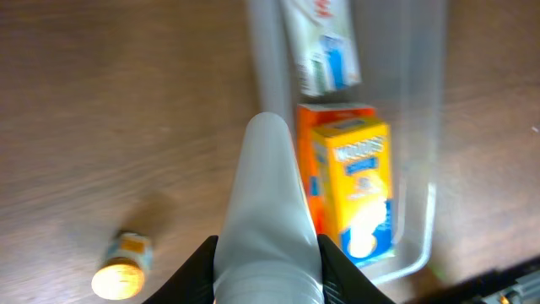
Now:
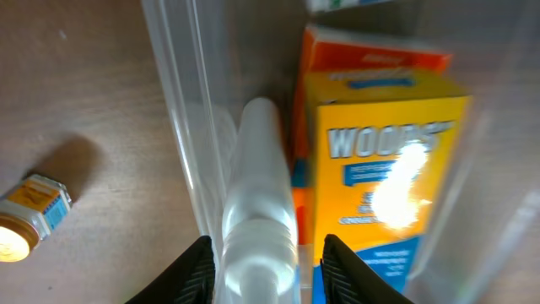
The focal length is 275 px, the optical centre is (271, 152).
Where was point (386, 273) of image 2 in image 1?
[381, 228]
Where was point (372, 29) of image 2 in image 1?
[335, 101]
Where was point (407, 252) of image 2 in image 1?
[388, 212]
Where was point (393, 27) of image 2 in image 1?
[345, 99]
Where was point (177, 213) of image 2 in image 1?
hidden
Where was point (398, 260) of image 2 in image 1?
[386, 218]
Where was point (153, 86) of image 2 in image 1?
[216, 151]
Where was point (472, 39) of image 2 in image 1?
[384, 99]
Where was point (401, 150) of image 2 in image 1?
[372, 150]
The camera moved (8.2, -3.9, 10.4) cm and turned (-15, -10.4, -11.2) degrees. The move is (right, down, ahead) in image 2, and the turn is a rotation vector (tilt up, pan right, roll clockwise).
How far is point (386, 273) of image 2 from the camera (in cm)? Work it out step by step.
Same point in image 1: (381, 228)
Lens distortion: small
Corrected for the turn = (381, 228) rotated by (15, 10.4, 11.2) degrees = (426, 183)
Shift in y = 183 - 273 = -90 px
Pixels from centre = 183 - 152 = 31 px
Depth = (focal length * move down - pixels from centre * move ahead) / shift = (275 * (-3.9) - 31 * 10.4) / (-90) = (-1072.5 - 322.4) / (-90) = -1394.9 / (-90) = 15.5 cm
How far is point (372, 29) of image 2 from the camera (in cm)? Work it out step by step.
Same point in image 1: (335, 101)
Lens distortion: small
Corrected for the turn = (335, 101) rotated by (15, 10.4, 11.2) degrees = (417, 36)
Shift in x = 417 - 372 = 45 px
Pixels from centre = 417 - 271 = 146 px
Depth = (focal length * move right - pixels from centre * move ahead) / shift = (275 * 8.2 - 146 * 10.4) / 45 = (2255 - 1518.4) / 45 = 736.6 / 45 = 16.4 cm
